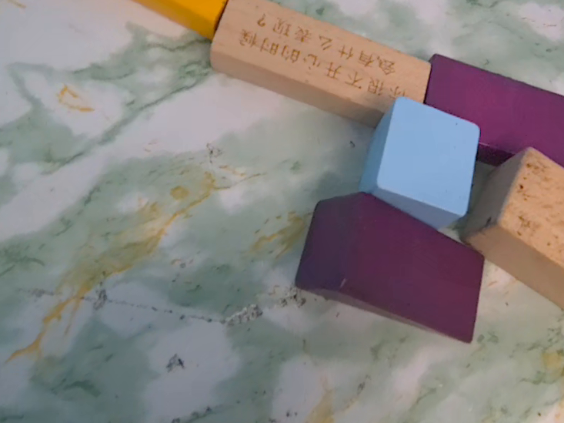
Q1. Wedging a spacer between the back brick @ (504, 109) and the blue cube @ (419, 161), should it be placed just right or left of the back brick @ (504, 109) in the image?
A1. left

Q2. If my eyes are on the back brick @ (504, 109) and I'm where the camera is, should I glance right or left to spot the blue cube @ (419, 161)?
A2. left

